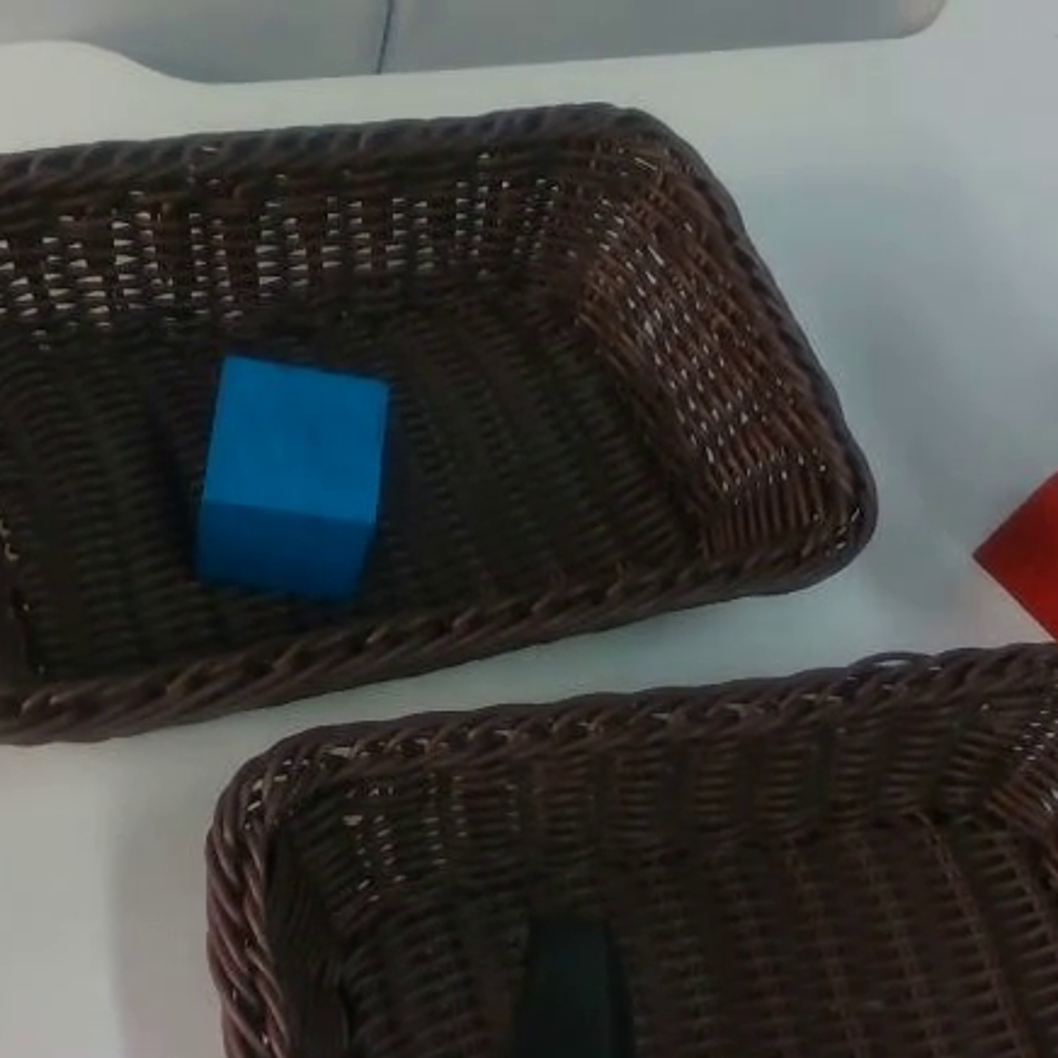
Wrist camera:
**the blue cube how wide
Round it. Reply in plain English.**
Just about 5 cm.

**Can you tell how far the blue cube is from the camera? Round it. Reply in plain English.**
Around 42 cm.

